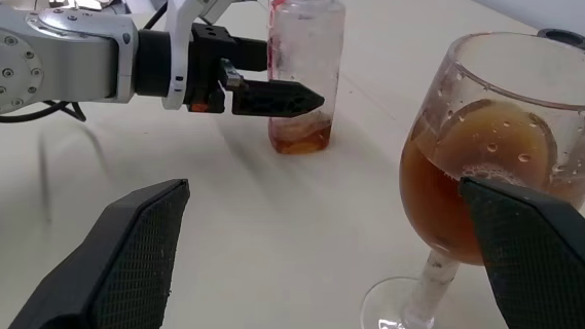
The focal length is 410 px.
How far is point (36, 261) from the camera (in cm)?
26.8
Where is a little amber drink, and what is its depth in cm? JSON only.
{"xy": [298, 134], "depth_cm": 35.3}
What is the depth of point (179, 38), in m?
0.284
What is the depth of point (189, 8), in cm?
27.3
